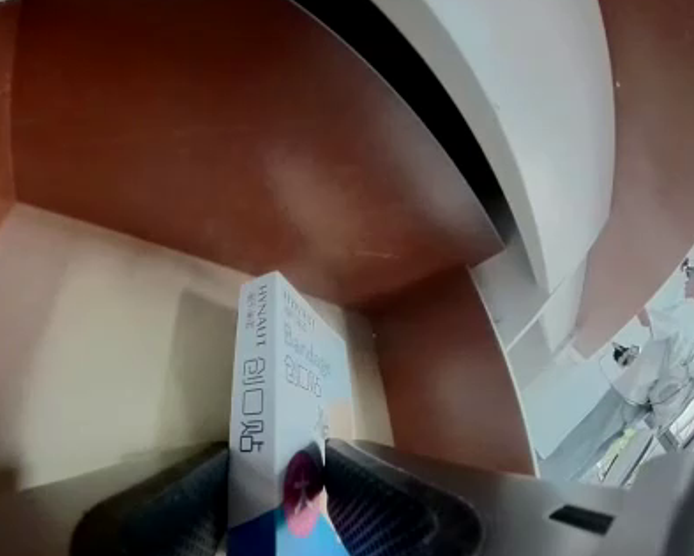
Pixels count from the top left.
**I want the one farther from the camera, point (384,394) or point (332,375). Answer in a sentence.**
Ranking point (384,394) and point (332,375) by depth, the farther comes out as point (384,394).

**I want the one farther from the camera, point (343,366) or point (399,318). Answer in a sentence.**
Ranking point (343,366) and point (399,318) by depth, the farther comes out as point (399,318).

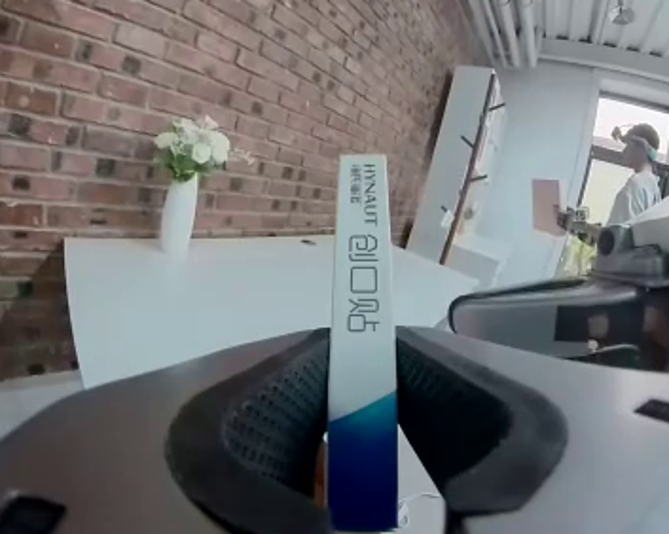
**I want the one farther from the camera, point (406,110) or point (503,40). Answer in a sentence.**
Ranking point (406,110) and point (503,40) by depth, the farther comes out as point (503,40).

**I want the one farther from the camera, point (361,35) or the slim bandage box at (364,256). Answer in a sentence.**
Ranking point (361,35) and the slim bandage box at (364,256) by depth, the farther comes out as point (361,35).

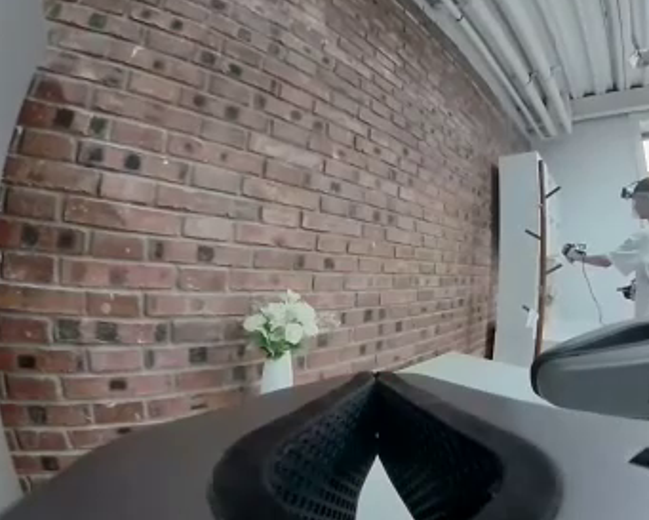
**I want the one farther from the camera, point (185,80) or point (606,25). Answer in a sentence.**
Ranking point (185,80) and point (606,25) by depth, the farther comes out as point (606,25).

**I want the one farther from the camera, point (617,300) or point (202,197). Answer in a sentence.**
Ranking point (617,300) and point (202,197) by depth, the farther comes out as point (617,300).

